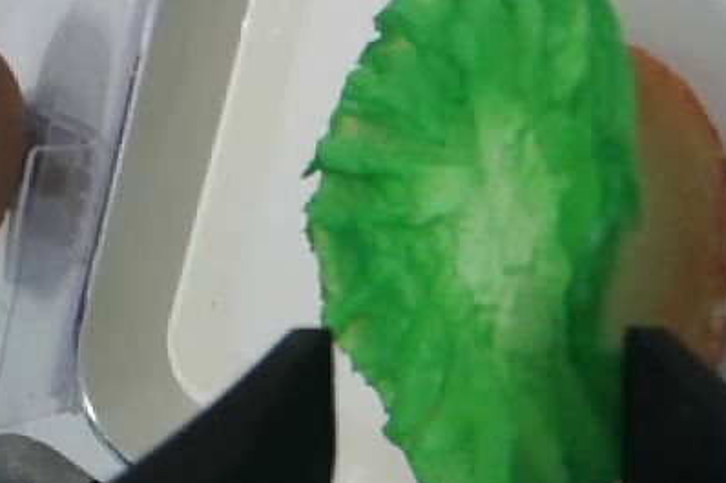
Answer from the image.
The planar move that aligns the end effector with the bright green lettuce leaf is 0.1 cm to the left and 2.4 cm up.
